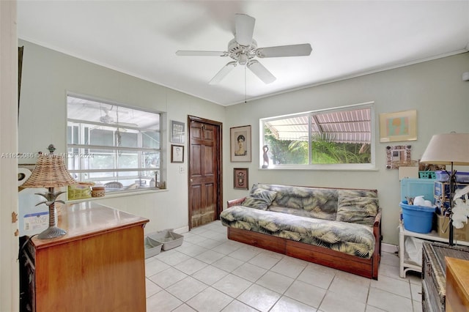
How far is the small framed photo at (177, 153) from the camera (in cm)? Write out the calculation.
Endpoints: (177, 144), (177, 163)
Real span: about 32.5 cm
Span in the image = 163 - 144 = 19 px
Focal length: about 200 px
Distance = focal length * real span / span in the image = 200 * 32.5 / 19 = 342.1 cm
